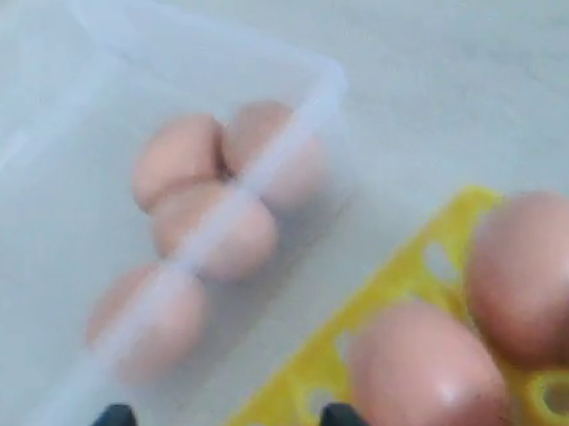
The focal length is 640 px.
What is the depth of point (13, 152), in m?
0.428
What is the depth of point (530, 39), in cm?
31.5
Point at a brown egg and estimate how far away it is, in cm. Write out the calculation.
Location: (544, 264)
Edges: (544, 192), (544, 366)
Span in the image = 366 − 192 = 174 px
Physical span ≈ 4.9 cm
Distance = focal length × physical span / span in the image = 640 × 4.9 / 174 = 18.0 cm
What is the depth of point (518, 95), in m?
0.300
